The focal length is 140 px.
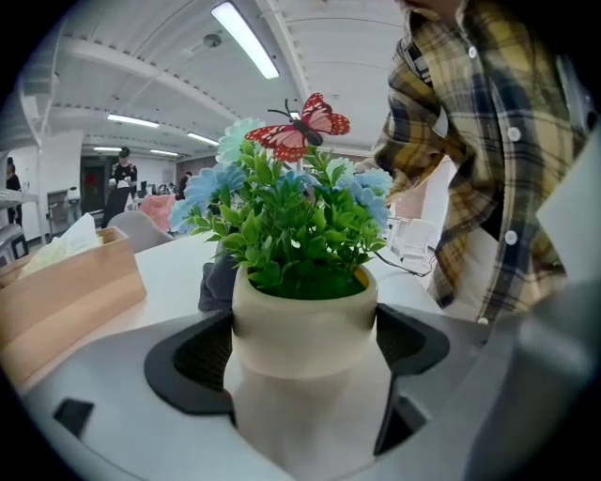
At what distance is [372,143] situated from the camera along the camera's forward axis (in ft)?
11.880

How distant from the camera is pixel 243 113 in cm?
265.4

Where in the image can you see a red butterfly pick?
(300,130)
